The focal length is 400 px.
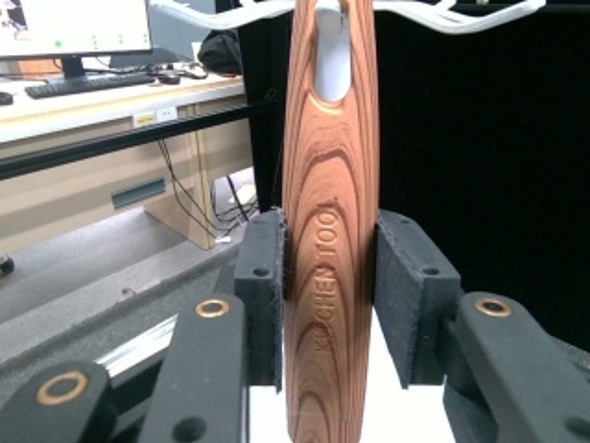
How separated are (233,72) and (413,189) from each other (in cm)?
91.4

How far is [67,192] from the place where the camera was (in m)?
1.308

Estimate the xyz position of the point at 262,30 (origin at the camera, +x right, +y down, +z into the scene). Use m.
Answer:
(-0.105, -0.615, 1.284)

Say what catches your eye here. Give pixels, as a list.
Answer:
- white hooks (463, 21)

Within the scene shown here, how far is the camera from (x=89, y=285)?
5.230 feet

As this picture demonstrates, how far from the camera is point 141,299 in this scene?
1.530 meters

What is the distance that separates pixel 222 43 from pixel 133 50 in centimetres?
36.2

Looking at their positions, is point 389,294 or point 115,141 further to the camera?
point 115,141

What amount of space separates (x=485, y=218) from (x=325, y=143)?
1.226 meters

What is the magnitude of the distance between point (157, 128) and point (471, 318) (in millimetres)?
1158

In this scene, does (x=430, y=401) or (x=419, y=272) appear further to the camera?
(x=430, y=401)

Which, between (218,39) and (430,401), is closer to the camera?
(430,401)

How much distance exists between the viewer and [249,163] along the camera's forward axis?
182.6 cm

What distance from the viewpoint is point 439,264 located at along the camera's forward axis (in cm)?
8.0

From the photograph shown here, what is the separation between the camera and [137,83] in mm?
1483

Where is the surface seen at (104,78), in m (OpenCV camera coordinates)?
(-0.731, -0.547, 1.508)

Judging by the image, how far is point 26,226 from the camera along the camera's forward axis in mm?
1252

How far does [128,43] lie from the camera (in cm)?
158.9
